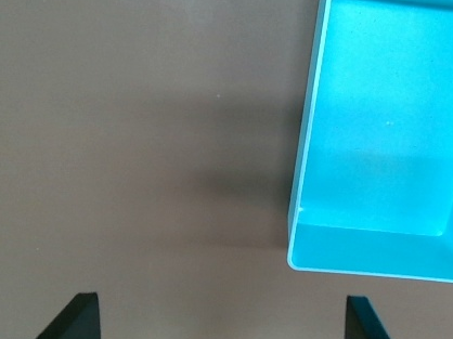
Aiming the tool tip at the turquoise plastic bin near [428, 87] without moving forward requires twenty-three centimetres to the right and ten centimetres up.
Seen from the camera, the turquoise plastic bin lies at a depth of fifty-two centimetres.
